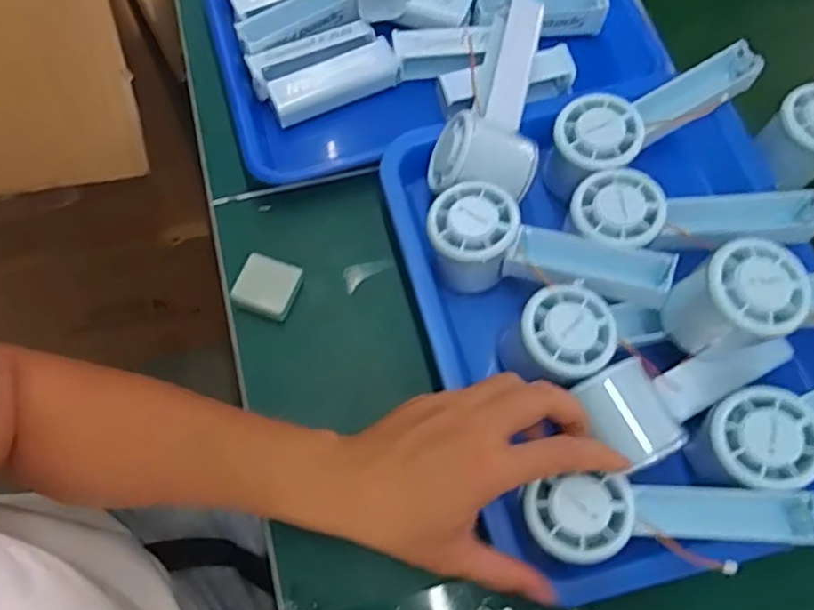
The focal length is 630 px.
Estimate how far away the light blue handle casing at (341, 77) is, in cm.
49.3
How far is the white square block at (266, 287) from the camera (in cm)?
44.8
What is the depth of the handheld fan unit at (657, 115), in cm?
44.2
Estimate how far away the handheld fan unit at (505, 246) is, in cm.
41.1
